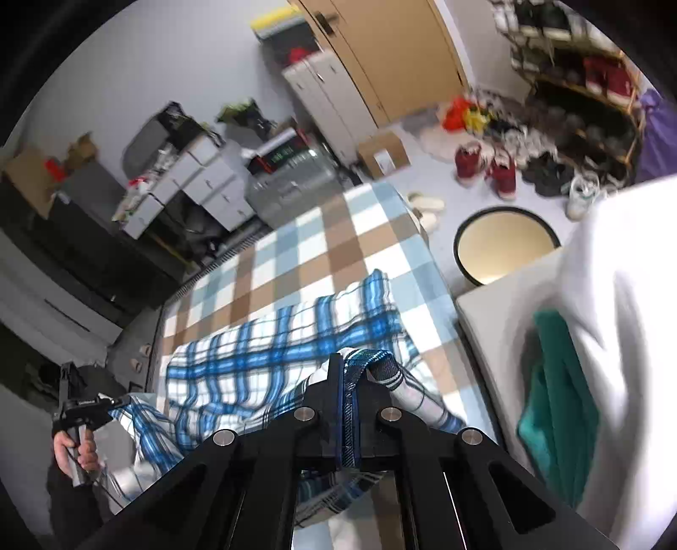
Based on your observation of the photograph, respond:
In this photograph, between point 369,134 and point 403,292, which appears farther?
point 369,134

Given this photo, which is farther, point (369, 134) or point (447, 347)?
point (369, 134)

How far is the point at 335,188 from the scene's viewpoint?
121.4 centimetres

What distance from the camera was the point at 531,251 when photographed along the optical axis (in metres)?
0.450

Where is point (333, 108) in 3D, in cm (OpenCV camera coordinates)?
(-6.3, -91.6, 107.3)

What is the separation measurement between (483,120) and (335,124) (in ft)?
2.583

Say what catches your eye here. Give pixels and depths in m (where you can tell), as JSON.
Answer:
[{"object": "round basin", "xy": [503, 245], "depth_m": 0.486}, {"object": "check cover", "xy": [313, 249], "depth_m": 0.502}, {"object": "shoe rack", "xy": [584, 93]}, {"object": "white garment", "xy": [626, 321]}]

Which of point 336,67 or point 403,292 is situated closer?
point 403,292

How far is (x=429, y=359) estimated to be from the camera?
0.291 m

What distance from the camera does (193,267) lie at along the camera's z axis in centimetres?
177.3

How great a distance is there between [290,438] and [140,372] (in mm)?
2170

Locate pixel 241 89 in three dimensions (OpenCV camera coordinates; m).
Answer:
(-0.660, -1.284, 1.195)

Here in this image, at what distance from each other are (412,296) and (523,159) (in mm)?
953

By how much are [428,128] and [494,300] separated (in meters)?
1.567

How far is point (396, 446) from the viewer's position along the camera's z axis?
69mm

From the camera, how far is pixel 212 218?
61.50 inches

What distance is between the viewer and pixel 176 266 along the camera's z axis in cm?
172.5

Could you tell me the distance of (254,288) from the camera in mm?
525
